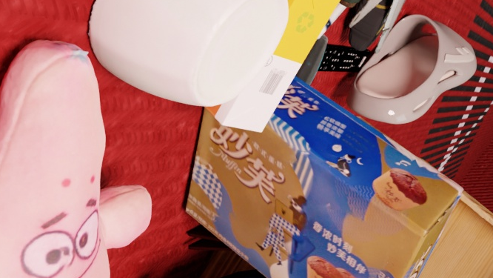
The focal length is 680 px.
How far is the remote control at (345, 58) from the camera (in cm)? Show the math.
Opposite edges: (324, 53), (369, 58)
Physical size across the view ~ 5.0 cm
Size in the image = sqrt((369 - 324)**2 + (58 - 53)**2) = 45 px
Depth = focal length * physical size / size in the image = 680 * 5.0 / 45 = 75.6 cm
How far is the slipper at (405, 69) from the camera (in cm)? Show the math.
Opposite edges: (451, 28), (378, 121)
Physical size across the view ~ 14.5 cm
Size in the image = sqrt((451 - 378)**2 + (121 - 28)**2) = 118 px
Depth = focal length * physical size / size in the image = 680 * 14.5 / 118 = 83.6 cm
